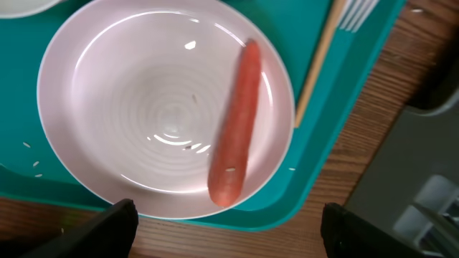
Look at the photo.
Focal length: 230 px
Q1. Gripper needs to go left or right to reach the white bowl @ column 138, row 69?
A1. left

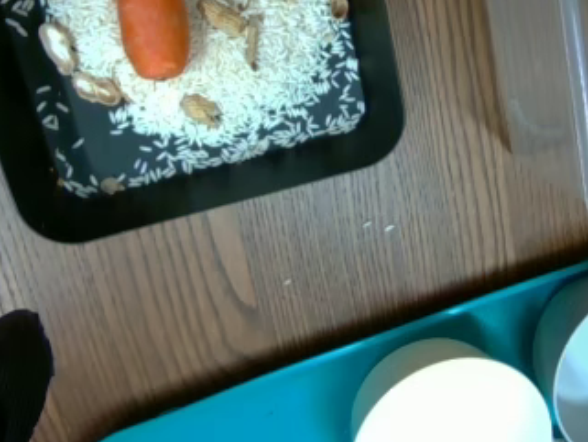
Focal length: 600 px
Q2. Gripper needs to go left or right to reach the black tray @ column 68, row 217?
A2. left

